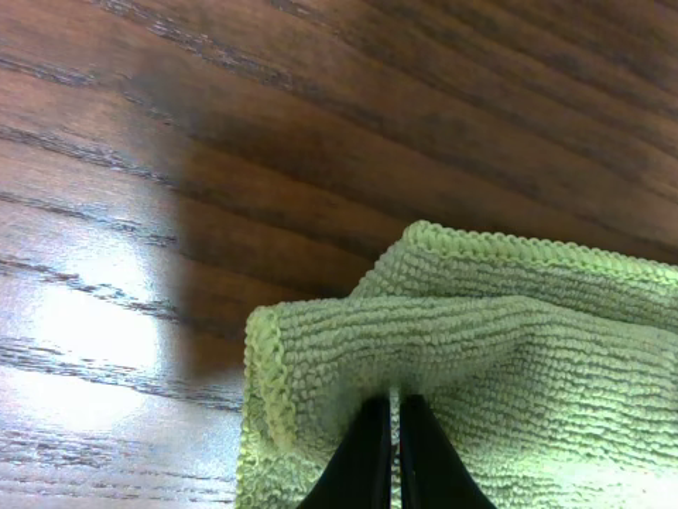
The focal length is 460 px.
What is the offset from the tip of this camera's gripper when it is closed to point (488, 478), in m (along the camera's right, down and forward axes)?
(0.025, 0.016, 0.005)

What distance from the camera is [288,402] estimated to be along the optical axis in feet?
0.268

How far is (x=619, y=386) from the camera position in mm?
88

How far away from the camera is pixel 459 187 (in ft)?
0.279

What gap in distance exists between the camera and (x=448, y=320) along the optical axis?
0.274 feet

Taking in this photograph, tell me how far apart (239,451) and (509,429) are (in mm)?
56

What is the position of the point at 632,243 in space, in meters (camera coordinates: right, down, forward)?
(0.064, -0.002, 0.094)

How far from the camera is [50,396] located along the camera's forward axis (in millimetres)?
88

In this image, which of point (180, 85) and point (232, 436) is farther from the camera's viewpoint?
point (232, 436)

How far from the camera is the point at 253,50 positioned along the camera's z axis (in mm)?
74

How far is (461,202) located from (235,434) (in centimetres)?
6.5

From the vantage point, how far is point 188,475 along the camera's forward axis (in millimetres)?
97

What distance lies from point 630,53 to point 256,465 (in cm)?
11.0

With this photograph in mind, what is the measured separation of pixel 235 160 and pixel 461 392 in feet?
0.201

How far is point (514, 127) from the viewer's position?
8.3cm

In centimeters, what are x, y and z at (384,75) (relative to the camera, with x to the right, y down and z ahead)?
(0.8, -3.0, 7.7)

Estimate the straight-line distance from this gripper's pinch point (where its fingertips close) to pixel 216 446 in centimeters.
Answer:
3.4

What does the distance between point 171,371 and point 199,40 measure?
0.191 feet

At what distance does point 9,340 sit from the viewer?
0.084 m

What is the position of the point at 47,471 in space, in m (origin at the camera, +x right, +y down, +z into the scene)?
(-0.055, 0.041, 0.093)

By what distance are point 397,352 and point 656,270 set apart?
61mm

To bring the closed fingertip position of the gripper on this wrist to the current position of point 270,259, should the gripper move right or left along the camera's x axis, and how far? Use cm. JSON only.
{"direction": "left", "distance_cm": 2.1}

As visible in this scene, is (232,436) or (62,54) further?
(232,436)

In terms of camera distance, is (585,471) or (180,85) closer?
(180,85)

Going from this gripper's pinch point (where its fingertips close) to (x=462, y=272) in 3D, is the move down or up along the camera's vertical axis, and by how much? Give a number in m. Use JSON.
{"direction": "up", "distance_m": 0.031}
